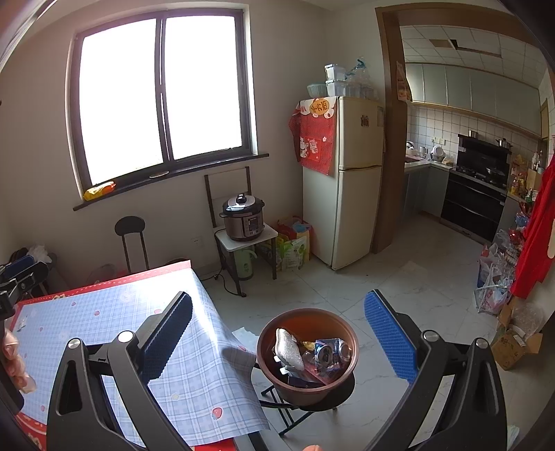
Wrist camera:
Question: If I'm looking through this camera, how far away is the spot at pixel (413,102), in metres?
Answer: 2.29 metres

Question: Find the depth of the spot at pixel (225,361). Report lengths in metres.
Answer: 0.39 metres

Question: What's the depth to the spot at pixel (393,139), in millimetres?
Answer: 1444 millimetres

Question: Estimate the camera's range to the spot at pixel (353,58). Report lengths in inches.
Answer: 52 inches

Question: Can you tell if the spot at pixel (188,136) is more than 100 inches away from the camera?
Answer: no

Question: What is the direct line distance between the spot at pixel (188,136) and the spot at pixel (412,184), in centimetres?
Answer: 248 centimetres

